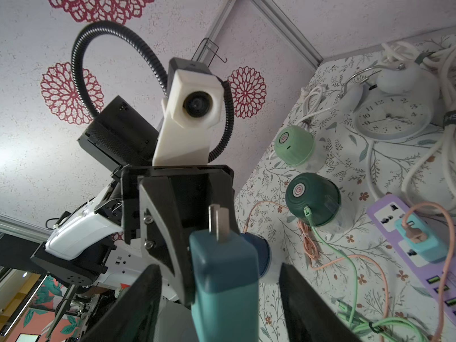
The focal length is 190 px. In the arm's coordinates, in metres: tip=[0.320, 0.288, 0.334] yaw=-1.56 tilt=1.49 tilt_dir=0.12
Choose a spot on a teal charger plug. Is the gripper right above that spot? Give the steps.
Teal charger plug: at (432, 248)
Going straight down, the gripper lands at: (221, 276)
Error right in the image ≈ 0.060 m
Error up in the image ≈ 0.077 m
Image right, in the arm's axes = (cos(yaw), sin(yaw)) = (cos(-1.56), sin(-1.56)) = (0.011, -1.000)
Image up, in the arm's axes = (-sin(yaw), cos(yaw)) = (1.000, 0.011)
Move = error right × image right + error up × image up = 0.060 × (0.011, -1.000) + 0.077 × (1.000, 0.011) = (0.078, -0.059) m
Target = tip + move = (0.320, 0.288) + (0.078, -0.059) = (0.398, 0.229) m
Length of the move = √(0.078² + (-0.059)²) = 0.098 m
Lined up (within 0.02 m)? 0.098 ≥ 0.02, so no
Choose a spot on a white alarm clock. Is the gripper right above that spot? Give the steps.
White alarm clock: at (390, 111)
Going straight down, the gripper lands at: (221, 276)
Error right in the image ≈ 0.154 m
Error up in the image ≈ 0.264 m
Image right, in the arm's axes = (cos(yaw), sin(yaw)) = (cos(-1.56), sin(-1.56)) = (0.011, -1.000)
Image up, in the arm's axes = (-sin(yaw), cos(yaw)) = (1.000, 0.011)
Move = error right × image right + error up × image up = 0.154 × (0.011, -1.000) + 0.264 × (1.000, 0.011) = (0.266, -0.151) m
Target = tip + move = (0.320, 0.288) + (0.266, -0.151) = (0.586, 0.137) m
Length of the move = √(0.266² + (-0.151)²) = 0.306 m
Lined up (within 0.02 m)? 0.306 ≥ 0.02, so no
